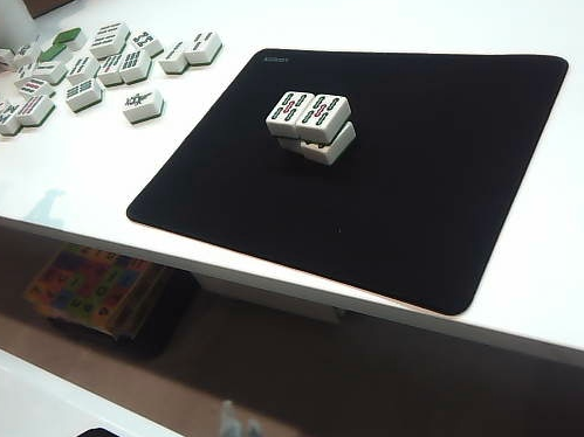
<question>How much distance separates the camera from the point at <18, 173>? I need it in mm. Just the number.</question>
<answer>690</answer>
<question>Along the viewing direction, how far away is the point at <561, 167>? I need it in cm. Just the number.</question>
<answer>41.8</answer>
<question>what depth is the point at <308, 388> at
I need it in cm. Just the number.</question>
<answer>118.7</answer>
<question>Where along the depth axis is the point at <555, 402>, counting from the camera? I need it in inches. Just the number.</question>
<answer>39.8</answer>
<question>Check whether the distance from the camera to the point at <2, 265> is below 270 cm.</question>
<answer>Yes</answer>
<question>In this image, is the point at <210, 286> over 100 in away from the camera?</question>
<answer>No</answer>
